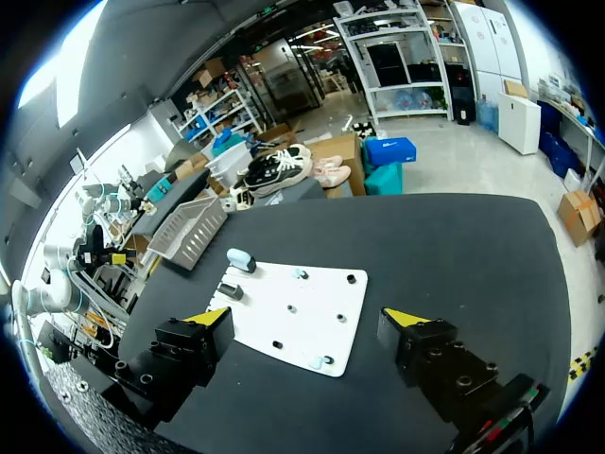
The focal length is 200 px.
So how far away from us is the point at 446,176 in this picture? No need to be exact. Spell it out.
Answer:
One hundred thirty-three centimetres.
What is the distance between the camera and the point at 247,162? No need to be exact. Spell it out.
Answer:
One hundred eighty-three centimetres.
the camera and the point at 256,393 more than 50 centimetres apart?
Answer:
No.
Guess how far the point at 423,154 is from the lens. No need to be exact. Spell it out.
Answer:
One hundred sixty-three centimetres.
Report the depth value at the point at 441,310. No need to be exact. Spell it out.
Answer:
Twenty centimetres.
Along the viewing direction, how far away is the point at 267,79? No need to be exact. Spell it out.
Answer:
Two hundred ninety-three centimetres.
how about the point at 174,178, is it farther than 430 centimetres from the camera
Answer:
No.
